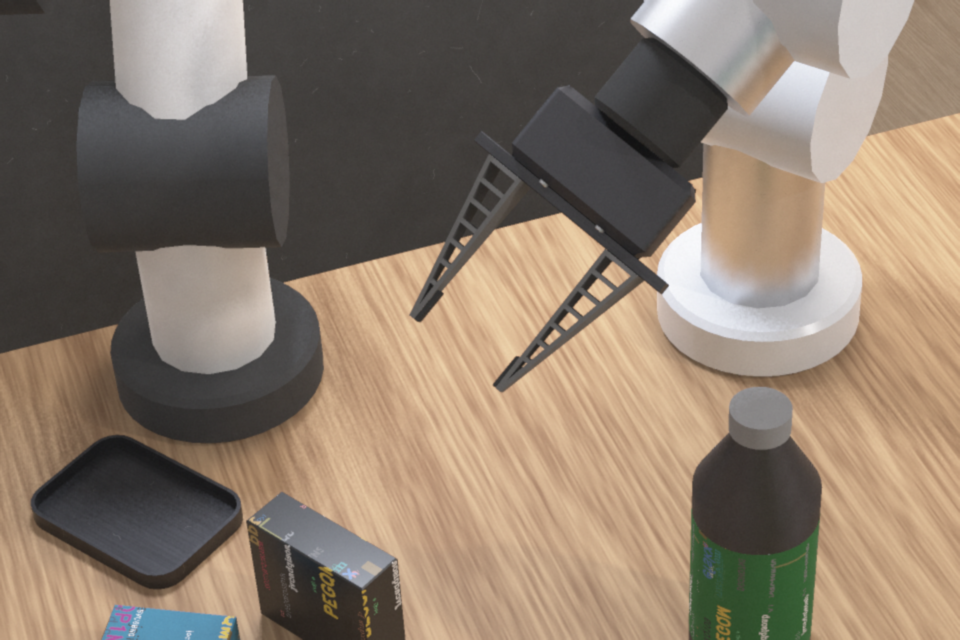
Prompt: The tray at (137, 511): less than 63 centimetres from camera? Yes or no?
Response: No

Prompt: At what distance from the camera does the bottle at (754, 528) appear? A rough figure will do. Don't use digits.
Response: One hundred five centimetres

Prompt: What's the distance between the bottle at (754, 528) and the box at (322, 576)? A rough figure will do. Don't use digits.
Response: Twenty-two centimetres

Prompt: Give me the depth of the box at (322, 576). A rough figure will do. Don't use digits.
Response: One hundred eleven centimetres

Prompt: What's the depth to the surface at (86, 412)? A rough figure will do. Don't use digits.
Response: One hundred thirty-one centimetres

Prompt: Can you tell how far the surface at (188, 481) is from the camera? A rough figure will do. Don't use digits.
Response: One hundred twenty-six centimetres

